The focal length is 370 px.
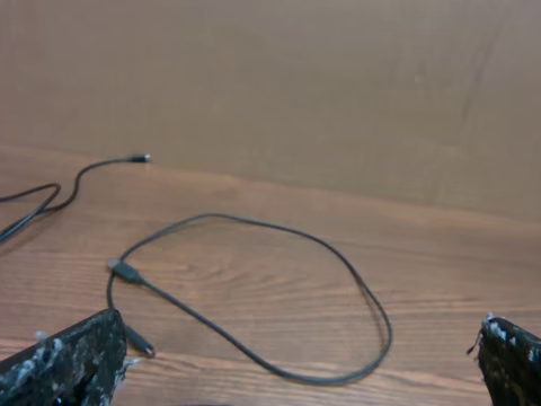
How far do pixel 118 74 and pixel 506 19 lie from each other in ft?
1.989

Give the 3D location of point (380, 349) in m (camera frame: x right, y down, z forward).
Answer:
(0.114, 0.151, 0.368)

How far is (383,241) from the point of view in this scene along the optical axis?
540 millimetres

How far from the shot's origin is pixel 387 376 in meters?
0.341

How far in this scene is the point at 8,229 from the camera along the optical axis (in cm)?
43.7

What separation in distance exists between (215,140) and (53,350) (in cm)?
58.5

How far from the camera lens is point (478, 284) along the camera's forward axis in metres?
0.477

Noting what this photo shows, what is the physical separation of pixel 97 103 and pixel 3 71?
13.9 centimetres

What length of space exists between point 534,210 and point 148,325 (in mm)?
719

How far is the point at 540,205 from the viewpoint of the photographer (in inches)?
26.29

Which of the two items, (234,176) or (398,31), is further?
(234,176)

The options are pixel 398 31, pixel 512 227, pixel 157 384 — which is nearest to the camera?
pixel 157 384

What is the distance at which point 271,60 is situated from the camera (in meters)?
0.574

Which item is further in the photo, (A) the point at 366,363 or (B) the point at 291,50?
(B) the point at 291,50

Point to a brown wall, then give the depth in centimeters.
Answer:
[339,78], 58.0 centimeters

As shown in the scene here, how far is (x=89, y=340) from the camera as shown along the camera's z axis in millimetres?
84

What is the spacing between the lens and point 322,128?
62.1cm

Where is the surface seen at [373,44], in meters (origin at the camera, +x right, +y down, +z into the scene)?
(0.160, -0.245, 0.552)
